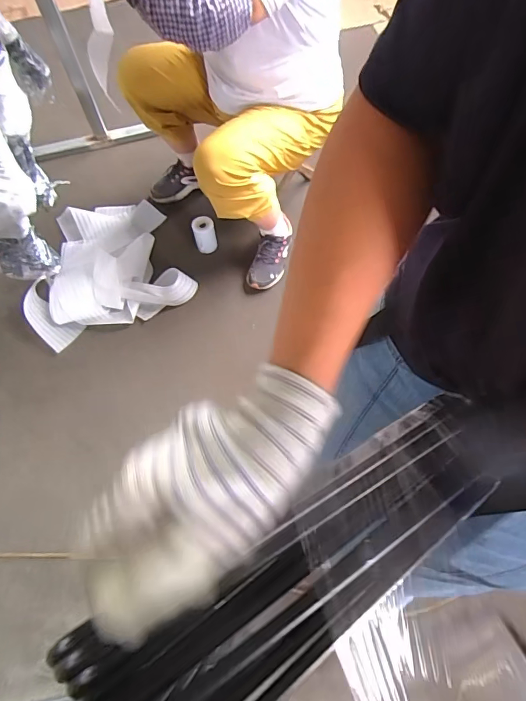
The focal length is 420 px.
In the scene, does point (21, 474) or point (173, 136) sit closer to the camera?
point (21, 474)

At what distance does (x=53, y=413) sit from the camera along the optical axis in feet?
3.810

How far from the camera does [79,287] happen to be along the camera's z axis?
4.127 ft

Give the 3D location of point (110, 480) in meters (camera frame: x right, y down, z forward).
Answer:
(-0.384, 0.329, 1.069)

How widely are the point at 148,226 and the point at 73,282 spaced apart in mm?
319

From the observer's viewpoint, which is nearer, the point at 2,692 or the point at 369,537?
the point at 369,537

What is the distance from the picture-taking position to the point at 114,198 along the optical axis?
1.762 m

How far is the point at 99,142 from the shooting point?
5.355 feet

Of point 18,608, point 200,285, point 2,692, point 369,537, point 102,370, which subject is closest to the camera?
point 369,537

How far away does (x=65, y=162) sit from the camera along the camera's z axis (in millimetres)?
1628

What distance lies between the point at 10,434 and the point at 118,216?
784 millimetres

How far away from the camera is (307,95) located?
41.67 inches

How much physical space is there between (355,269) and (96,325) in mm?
1191

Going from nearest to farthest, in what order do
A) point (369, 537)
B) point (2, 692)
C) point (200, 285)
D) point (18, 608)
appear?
point (369, 537), point (2, 692), point (18, 608), point (200, 285)

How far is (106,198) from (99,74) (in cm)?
66.6

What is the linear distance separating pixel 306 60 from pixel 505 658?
114.8 centimetres

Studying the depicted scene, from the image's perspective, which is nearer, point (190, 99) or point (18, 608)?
point (18, 608)

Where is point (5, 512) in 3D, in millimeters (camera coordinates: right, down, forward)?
(-639, 402, 1049)

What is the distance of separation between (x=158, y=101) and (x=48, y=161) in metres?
0.701

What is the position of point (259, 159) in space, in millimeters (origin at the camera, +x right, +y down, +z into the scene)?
(-9, -463, 1023)

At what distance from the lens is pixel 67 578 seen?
3.226ft

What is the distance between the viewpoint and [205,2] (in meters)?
0.713

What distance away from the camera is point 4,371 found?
1.182 meters
